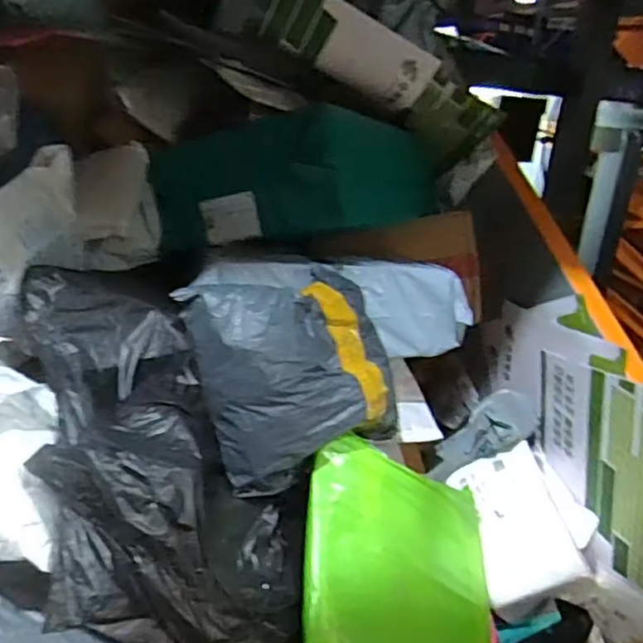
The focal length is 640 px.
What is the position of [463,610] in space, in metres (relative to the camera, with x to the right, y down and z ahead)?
(0.144, 0.293, 0.646)

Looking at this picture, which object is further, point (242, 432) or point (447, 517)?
point (447, 517)

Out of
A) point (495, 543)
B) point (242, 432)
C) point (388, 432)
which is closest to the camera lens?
point (242, 432)

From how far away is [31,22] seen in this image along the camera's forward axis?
756 mm

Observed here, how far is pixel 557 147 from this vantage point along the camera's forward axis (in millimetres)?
1860

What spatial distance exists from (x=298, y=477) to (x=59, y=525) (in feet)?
0.700

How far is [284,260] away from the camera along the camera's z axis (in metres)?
0.681

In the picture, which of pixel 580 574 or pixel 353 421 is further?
pixel 580 574

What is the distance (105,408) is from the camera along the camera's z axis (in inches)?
21.52

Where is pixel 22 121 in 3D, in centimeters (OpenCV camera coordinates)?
(-36.9, -24.7, 78.6)

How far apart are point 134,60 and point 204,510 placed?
0.646 metres

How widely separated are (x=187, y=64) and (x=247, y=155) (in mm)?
245

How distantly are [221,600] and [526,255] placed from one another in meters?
0.599

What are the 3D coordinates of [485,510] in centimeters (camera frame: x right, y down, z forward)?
(19.5, 22.3, 75.3)

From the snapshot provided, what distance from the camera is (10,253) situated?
21.91 inches

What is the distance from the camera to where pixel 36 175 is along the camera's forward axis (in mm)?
603

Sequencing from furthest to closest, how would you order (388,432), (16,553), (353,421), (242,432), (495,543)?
(495,543), (388,432), (353,421), (242,432), (16,553)

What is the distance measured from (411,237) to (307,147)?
0.262 m

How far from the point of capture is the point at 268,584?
528mm

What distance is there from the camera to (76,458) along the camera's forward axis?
440mm

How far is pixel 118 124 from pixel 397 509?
58.7cm

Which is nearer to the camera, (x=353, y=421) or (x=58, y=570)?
(x=58, y=570)

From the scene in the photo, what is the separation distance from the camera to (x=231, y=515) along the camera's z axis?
21.03 inches
